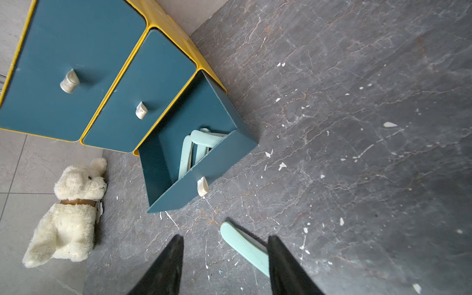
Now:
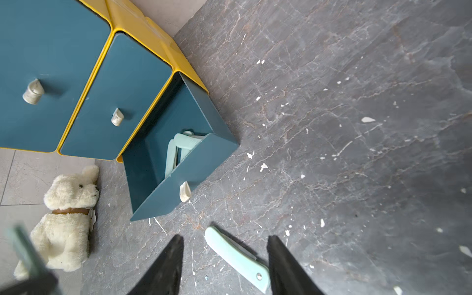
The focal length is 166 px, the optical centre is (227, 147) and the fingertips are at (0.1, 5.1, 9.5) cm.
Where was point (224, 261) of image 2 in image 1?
[239, 255]
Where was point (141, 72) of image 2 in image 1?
[168, 68]
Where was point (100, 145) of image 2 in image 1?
[120, 137]
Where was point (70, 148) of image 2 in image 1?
[93, 138]
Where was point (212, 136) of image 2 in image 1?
[236, 133]
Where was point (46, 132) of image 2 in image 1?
[73, 121]
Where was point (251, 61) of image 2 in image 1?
[271, 64]
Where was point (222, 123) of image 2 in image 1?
[242, 122]
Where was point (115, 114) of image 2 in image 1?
[139, 107]
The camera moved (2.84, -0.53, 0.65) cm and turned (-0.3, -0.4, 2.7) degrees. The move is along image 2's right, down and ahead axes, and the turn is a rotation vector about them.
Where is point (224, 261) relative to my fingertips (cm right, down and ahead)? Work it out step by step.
In image 1: (239, 255)
Lens distortion: small
With the camera's turn undone = (239, 255) rotated by (0.3, 0.4, -2.7) degrees = (245, 253)
Shift in x = 245 − 224 = 21 px
Pixels from centre = 245 − 227 = 18 px
Depth = (focal length × move right − pixels from centre × move ahead) / shift = (166 × 2.84 − 18 × 0.65) / 21 = (471.44 − 11.7) / 21 = 459.74 / 21 = 21.9 cm
Right of the camera ≈ -0.4 cm
Down from the camera ≈ 14.0 cm
Offset = (right, down, depth) − fingertips = (-0.4, 14.0, 21.9) − (0.1, 5.1, 9.5) = (-0.5, 8.9, 12.4) cm
Would the fingertips close on that exact spot? no
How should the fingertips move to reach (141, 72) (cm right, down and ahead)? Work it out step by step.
In image 1: (168, 68)
Lens distortion: small
With the camera's turn undone = (168, 68) rotated by (0.3, 0.4, -2.7) degrees = (165, 70)
Shift in x = 165 − 141 = 24 px
Pixels from centre = 165 − 227 = -62 px
Depth = (focal length × move right − pixels from centre × move ahead) / shift = (166 × 2.84 − (-62) × 0.65) / 24 = (471.44 − (-40.3)) / 24 = 511.74 / 24 = 21.3 cm
Right of the camera ≈ -11.0 cm
Down from the camera ≈ -9.0 cm
Offset = (right, down, depth) − fingertips = (-11.0, -9.0, 21.3) − (0.1, 5.1, 9.5) = (-11.1, -14.1, 11.8) cm
Would the fingertips close on that exact spot? no
